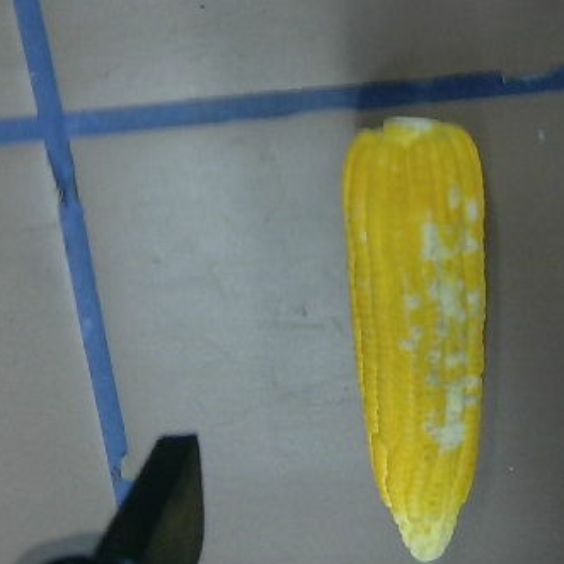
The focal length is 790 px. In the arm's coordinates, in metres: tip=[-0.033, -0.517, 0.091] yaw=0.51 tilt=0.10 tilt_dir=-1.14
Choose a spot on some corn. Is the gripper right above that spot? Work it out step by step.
Corn: pixel (413, 181)
Where the gripper would land: (415, 264)
Offset right in the image ≈ -0.001 m
Offset up in the image ≈ 0.028 m
Image right, in the arm's axes = (cos(yaw), sin(yaw)) = (cos(0.51), sin(0.51)) = (0.873, 0.488)
Image up, in the arm's axes = (-sin(yaw), cos(yaw)) = (-0.488, 0.873)
Move = offset right × image right + offset up × image up = -0.001 × (0.873, 0.488) + 0.028 × (-0.488, 0.873) = (-0.015, 0.024) m
Target = tip + move = (-0.033, -0.517) + (-0.015, 0.024) = (-0.048, -0.493) m
Length of the move = √((-0.015)² + 0.024²) = 0.028 m
Lined up (within 0.02 m)? 0.028 ≥ 0.02, so no
